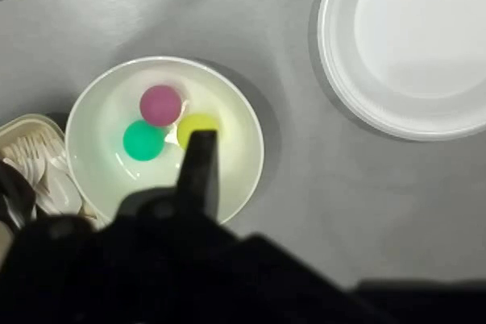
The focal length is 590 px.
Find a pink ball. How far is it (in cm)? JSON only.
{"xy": [161, 105], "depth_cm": 54.5}
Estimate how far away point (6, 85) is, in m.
0.588
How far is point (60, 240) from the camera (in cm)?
10.5
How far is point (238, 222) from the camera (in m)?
0.629
